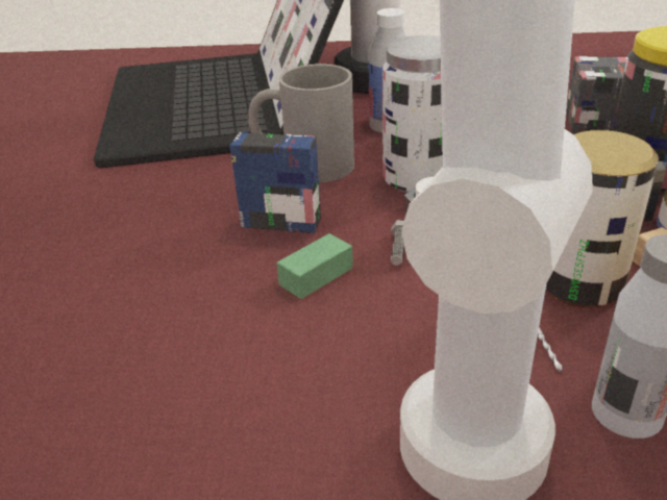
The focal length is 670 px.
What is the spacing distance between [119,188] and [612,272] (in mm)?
492

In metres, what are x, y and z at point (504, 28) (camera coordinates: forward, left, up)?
(0.249, -0.063, 0.082)

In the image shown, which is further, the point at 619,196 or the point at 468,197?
the point at 619,196

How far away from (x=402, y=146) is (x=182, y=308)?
26.1 centimetres

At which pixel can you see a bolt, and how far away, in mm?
(397, 243), 585 mm

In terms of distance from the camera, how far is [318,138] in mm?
677

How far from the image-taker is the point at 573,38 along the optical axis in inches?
41.64

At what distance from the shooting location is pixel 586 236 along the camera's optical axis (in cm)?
48.6

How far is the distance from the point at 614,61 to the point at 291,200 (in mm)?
427

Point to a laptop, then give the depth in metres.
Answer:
[210, 93], 0.895 metres

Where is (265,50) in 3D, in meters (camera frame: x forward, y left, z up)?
(0.974, 0.099, 0.289)

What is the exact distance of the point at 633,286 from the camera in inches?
14.99

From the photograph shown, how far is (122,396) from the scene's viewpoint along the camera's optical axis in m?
0.47

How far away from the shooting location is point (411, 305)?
534 mm

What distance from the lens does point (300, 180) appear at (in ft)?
1.96

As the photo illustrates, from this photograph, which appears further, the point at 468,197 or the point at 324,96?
the point at 324,96

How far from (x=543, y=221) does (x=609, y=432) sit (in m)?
0.22

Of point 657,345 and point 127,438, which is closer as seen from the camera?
point 657,345

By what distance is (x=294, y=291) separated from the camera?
0.55 m
